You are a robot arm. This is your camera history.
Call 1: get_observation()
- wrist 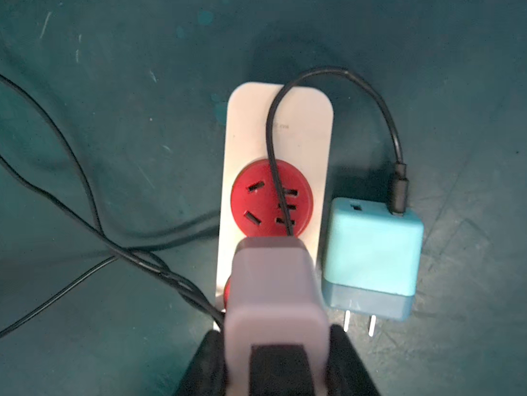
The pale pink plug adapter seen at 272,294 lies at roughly 8.2 cm from the camera.
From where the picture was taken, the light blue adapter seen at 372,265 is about 15.2 cm away.
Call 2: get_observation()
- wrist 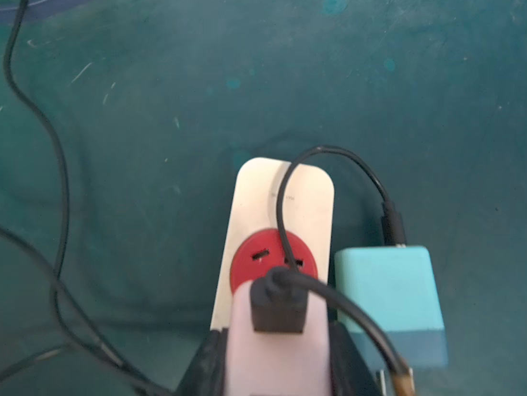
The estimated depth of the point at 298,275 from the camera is 7.8 cm.
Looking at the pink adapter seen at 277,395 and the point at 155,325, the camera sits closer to the pink adapter seen at 277,395.
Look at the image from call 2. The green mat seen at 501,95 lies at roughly 19.7 cm from the camera.
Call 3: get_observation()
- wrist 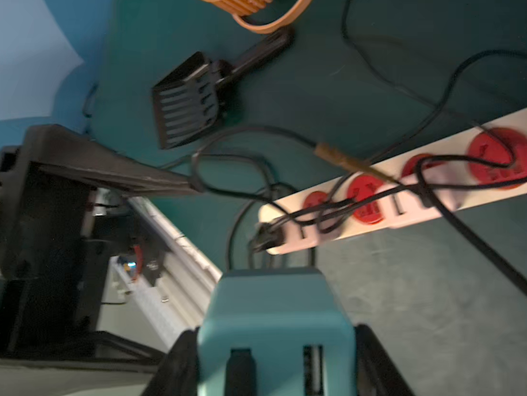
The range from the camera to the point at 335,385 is 8.3 cm.
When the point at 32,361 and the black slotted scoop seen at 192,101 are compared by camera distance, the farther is the black slotted scoop seen at 192,101.
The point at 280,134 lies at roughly 34.9 cm from the camera.
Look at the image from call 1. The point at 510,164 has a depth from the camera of 15.5 cm.
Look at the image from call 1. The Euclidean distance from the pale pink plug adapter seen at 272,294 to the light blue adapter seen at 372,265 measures 8.5 cm.
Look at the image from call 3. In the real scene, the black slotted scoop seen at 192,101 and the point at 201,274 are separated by 21.7 cm, point to point.
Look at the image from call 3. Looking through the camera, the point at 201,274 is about 44.1 cm away.
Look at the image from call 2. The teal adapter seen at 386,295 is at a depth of 14.5 cm.
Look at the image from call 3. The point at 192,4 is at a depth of 46.2 cm.
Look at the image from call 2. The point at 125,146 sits 18.2 cm from the camera.
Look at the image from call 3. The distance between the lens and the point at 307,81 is 32.7 cm.
